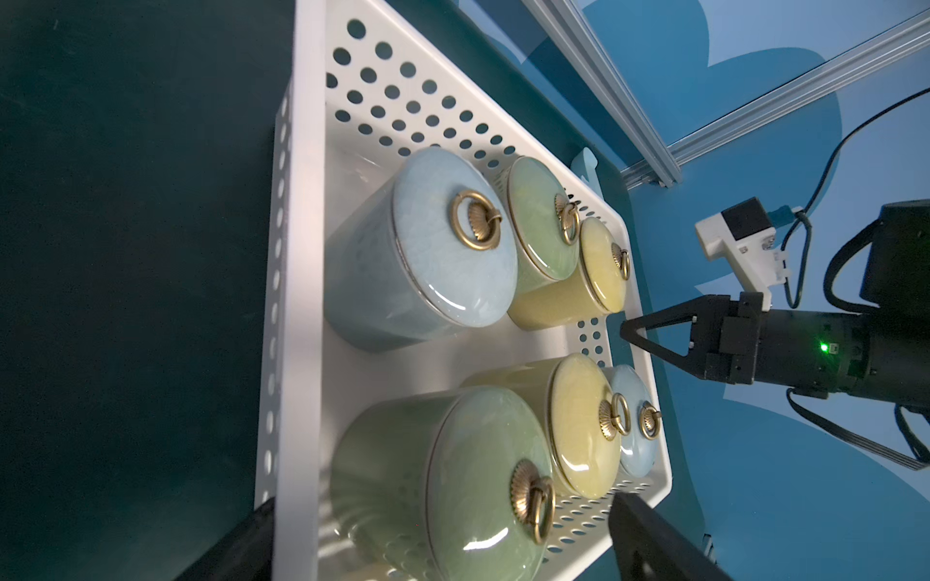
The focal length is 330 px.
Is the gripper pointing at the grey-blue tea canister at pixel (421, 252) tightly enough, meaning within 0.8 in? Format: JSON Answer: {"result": false}
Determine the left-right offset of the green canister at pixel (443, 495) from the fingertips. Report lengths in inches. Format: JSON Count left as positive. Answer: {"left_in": 0.2}
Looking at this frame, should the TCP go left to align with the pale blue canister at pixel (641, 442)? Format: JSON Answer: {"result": false}
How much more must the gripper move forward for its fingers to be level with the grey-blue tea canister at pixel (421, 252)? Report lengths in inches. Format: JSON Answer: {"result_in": 2.3}
